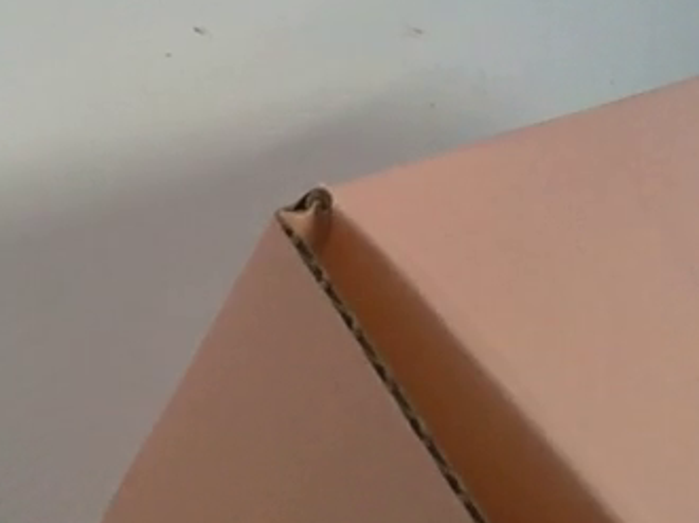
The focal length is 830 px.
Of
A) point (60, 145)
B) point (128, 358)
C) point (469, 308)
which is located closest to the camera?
point (469, 308)

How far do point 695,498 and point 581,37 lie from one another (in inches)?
14.75

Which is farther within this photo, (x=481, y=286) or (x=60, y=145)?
(x=60, y=145)

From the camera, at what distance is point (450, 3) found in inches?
13.87

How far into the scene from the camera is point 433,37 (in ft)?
1.072

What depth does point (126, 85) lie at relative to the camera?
21.5cm

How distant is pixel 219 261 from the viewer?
19.7 centimetres

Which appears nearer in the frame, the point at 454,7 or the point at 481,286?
the point at 481,286

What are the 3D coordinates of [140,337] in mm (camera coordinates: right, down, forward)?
(-44, 16, 171)

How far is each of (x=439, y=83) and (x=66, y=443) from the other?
8.06 inches

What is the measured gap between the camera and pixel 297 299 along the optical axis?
0.063 meters

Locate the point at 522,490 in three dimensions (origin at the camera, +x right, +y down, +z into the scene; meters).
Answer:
(0.011, 0.015, 0.057)

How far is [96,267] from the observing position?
175 mm

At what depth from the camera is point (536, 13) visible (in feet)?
1.292

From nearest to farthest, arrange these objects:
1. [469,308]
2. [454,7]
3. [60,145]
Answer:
[469,308] < [60,145] < [454,7]

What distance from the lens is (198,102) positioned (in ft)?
0.746

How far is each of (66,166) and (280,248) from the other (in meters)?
0.138

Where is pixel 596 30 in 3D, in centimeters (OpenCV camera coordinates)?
(11.3, -10.7, 42.1)

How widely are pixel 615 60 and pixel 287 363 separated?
382 mm

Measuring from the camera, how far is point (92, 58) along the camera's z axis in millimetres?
214

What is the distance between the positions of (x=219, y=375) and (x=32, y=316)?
0.101 metres

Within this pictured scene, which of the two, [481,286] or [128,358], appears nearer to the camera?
[481,286]

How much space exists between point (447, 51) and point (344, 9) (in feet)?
0.152
